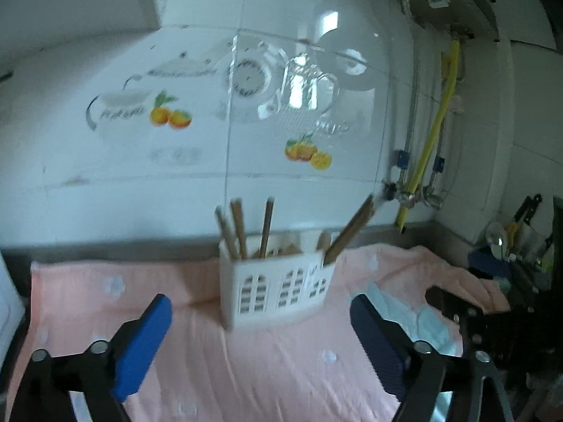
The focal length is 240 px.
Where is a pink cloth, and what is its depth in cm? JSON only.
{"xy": [283, 406], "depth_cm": 25.5}
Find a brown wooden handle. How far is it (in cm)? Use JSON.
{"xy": [361, 217], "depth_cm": 30.0}
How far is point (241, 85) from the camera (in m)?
0.334
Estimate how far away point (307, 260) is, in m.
0.351
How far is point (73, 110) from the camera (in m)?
0.257
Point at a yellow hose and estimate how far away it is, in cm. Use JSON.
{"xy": [414, 186], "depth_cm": 51.8}
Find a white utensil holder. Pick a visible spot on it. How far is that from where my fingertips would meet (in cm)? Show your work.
Where the fingertips would meet: pixel (260, 294), depth ≈ 13.1 cm
White utensil holder: pixel (272, 291), depth ≈ 35.3 cm
Ahead = object depth - fingertip depth = 35.3 - 13.1 = 22.2 cm
Right of the fingertips ≈ 1.8 cm
Down from the fingertips ≈ 5.5 cm
Total distance = √(ahead² + right² + down²) = √(22.2² + 1.8² + 5.5²) = 22.9 cm
